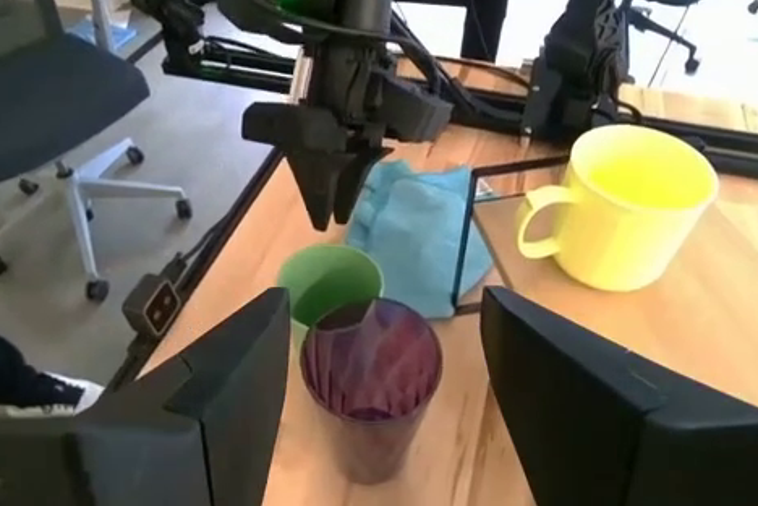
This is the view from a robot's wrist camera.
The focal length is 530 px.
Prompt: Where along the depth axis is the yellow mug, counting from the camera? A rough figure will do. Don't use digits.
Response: three hundred sixty-six millimetres

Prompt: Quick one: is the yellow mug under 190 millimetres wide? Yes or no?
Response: yes

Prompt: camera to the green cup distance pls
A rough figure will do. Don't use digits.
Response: four hundred fifty-three millimetres

